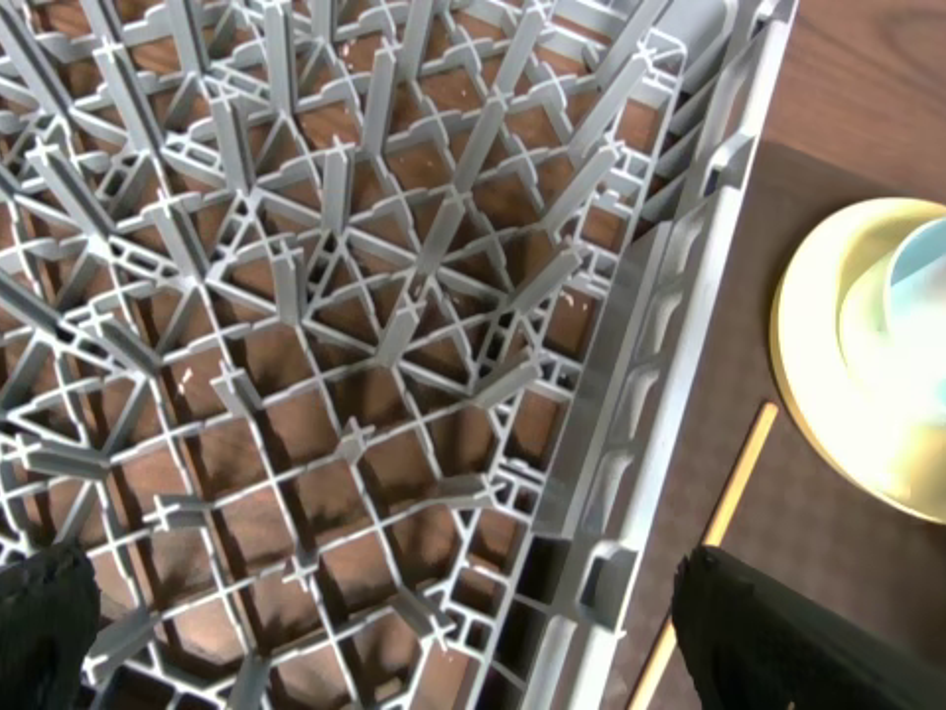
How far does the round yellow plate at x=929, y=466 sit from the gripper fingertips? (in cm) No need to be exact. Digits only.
40
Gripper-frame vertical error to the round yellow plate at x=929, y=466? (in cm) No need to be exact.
down: 14
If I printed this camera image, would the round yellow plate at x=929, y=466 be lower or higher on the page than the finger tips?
higher
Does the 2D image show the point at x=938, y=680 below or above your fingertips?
below
